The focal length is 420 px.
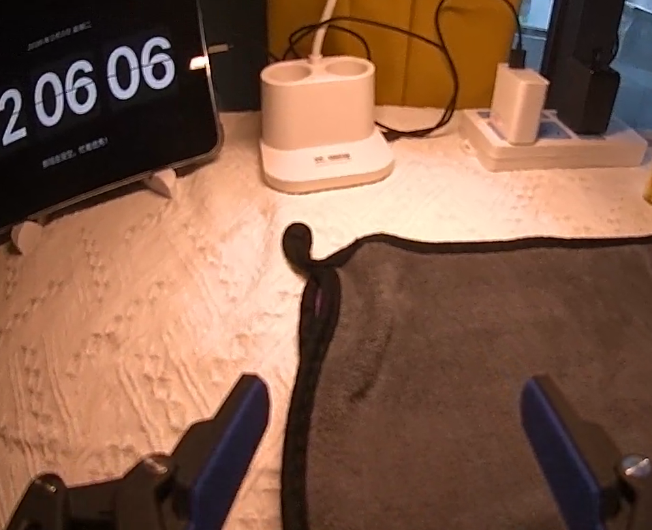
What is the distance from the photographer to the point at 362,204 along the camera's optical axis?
29.2 centimetres

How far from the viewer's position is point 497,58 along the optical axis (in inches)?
13.02

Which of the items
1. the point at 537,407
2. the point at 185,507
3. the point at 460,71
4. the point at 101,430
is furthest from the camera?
the point at 460,71

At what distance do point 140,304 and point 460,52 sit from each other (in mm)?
334

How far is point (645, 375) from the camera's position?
16.5 centimetres

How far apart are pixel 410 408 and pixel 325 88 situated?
237 mm

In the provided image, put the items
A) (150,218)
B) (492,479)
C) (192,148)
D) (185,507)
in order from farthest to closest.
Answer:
(192,148), (150,218), (492,479), (185,507)

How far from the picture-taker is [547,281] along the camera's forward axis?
22.0cm

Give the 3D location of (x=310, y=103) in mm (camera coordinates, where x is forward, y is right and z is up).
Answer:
(304, -15, 123)

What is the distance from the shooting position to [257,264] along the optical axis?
0.25 meters

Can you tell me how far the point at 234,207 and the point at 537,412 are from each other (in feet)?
0.81

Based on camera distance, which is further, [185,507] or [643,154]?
[643,154]

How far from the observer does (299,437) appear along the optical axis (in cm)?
15.4

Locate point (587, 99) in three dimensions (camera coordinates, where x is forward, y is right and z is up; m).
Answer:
(0.290, 0.221, 0.148)

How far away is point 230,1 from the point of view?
31.5cm

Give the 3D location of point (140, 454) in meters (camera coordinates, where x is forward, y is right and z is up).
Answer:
(0.168, -0.090, -0.087)

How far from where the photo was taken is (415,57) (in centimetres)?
34.8

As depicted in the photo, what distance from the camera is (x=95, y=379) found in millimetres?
196

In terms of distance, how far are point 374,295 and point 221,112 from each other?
285mm

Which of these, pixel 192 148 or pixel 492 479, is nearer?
pixel 492 479

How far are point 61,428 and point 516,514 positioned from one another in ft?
0.71

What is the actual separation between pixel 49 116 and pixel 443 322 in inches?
13.01

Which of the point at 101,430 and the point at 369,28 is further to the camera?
the point at 369,28
